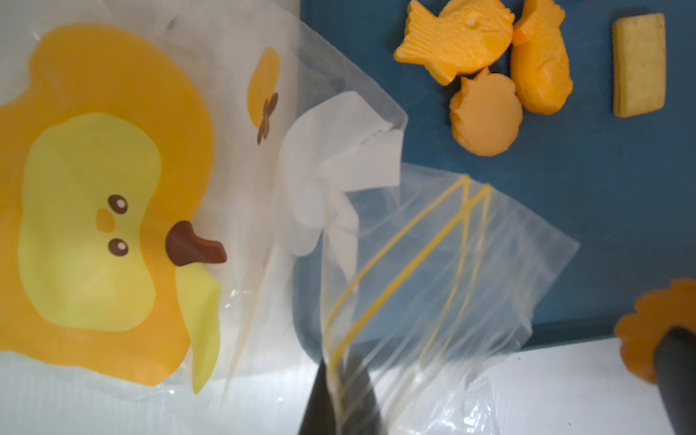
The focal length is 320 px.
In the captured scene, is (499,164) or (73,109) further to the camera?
(499,164)

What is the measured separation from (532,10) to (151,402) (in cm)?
26.7

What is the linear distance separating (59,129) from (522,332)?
26.0cm

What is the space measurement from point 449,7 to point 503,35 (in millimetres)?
30

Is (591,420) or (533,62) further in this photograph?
(591,420)

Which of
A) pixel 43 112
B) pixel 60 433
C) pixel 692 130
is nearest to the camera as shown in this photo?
pixel 43 112

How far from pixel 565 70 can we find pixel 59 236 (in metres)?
0.249

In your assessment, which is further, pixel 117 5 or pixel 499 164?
pixel 499 164

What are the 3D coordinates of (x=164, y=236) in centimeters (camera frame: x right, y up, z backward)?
(-7.8, -0.7, -13.5)

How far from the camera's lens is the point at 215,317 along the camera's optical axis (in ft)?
0.500

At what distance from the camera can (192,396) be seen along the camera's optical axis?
6.51 inches

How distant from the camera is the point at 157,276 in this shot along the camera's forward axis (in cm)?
13.8

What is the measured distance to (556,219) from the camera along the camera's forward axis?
0.204 m

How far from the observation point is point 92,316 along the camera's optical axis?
13.6 centimetres

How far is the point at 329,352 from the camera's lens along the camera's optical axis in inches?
6.63

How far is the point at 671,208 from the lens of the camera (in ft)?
0.765

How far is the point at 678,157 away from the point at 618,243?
7.5cm

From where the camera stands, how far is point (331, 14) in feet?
0.474

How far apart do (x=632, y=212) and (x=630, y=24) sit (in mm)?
114

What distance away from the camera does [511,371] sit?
0.730 feet

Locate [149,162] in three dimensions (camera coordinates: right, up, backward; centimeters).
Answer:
(-8.1, 2.1, -12.7)

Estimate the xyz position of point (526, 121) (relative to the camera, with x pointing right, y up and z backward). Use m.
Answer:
(0.104, 0.053, -0.184)

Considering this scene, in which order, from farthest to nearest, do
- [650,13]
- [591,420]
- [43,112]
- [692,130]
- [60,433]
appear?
[591,420] → [692,130] → [650,13] → [60,433] → [43,112]
